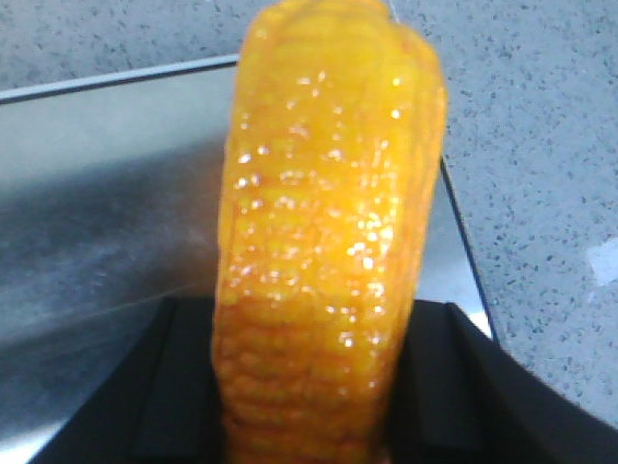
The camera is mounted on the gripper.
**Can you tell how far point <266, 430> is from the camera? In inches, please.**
4 inches.

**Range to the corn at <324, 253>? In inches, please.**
3 inches.

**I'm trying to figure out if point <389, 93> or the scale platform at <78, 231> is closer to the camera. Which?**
Point <389, 93>.

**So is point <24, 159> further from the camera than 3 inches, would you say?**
Yes.

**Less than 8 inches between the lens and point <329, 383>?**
Yes.

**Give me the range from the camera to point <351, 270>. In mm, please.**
88 millimeters.

